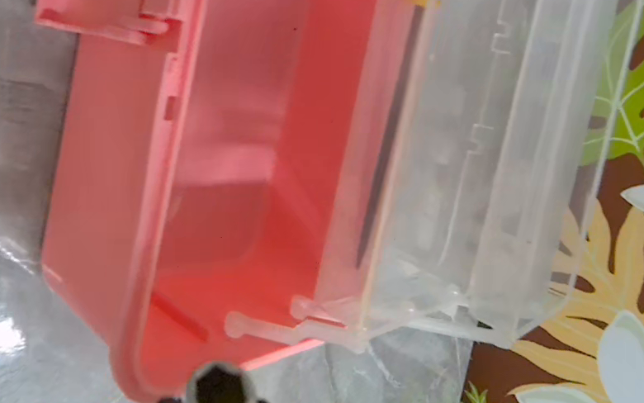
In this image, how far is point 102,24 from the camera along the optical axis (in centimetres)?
17.0

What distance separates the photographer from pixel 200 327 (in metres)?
0.228

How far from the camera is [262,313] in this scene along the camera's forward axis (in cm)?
25.5

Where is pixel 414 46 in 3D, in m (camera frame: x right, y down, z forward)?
(0.039, -0.065, 0.253)

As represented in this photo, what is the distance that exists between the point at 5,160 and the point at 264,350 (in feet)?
0.413

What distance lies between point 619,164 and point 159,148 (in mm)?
658

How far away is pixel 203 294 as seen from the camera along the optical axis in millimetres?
268

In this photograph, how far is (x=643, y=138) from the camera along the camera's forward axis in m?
0.691

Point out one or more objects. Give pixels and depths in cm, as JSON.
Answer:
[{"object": "yellow-handled nut driver", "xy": [215, 395], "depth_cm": 9.2}]

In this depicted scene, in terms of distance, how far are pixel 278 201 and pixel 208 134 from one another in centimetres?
6.4

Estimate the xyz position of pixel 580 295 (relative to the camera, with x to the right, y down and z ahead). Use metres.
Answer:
(0.283, 0.093, 0.731)

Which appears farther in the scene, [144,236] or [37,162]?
[37,162]

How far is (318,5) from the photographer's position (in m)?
0.302

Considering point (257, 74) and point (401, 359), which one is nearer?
point (257, 74)

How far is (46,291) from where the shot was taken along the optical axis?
222 millimetres

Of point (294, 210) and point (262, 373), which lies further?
point (262, 373)

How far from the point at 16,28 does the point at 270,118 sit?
0.153 metres

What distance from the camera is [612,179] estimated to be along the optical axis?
70.9cm
